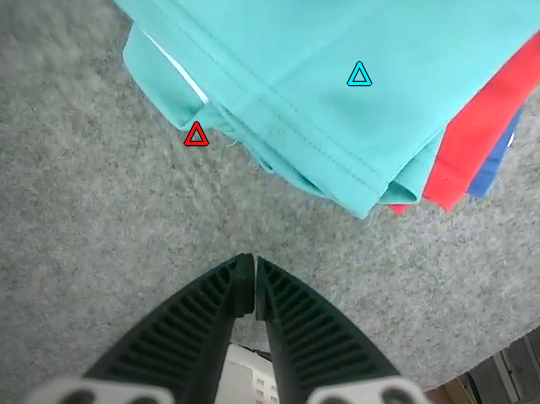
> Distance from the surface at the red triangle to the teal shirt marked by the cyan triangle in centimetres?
10.8
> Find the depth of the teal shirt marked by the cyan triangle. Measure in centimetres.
14.6
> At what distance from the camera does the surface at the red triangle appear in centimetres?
22.3
